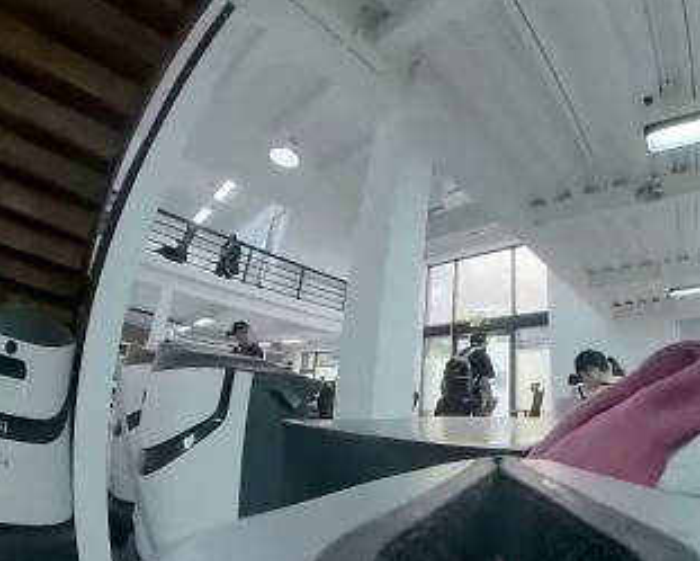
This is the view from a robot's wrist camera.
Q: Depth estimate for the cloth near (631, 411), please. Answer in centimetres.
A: 9.5 cm
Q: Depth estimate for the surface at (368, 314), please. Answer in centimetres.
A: 134.6 cm
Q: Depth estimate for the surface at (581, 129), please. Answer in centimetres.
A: 168.7 cm
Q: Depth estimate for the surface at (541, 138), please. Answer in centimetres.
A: 188.6 cm
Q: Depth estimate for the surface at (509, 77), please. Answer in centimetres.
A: 156.2 cm
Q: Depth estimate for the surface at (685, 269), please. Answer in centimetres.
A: 264.5 cm
